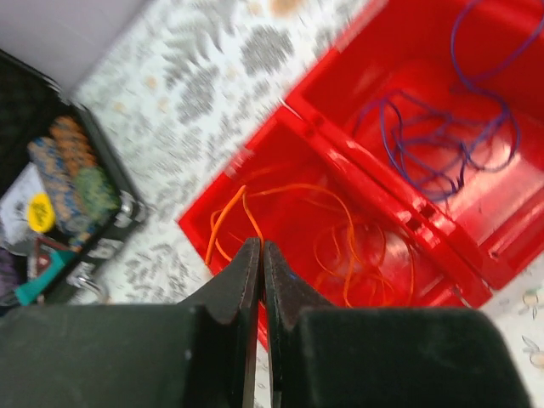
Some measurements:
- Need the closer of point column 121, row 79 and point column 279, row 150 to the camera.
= point column 279, row 150
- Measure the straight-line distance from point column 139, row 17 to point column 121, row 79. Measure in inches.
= 3.7
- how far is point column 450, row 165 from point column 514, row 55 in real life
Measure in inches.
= 3.2
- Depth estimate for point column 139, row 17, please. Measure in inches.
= 18.1
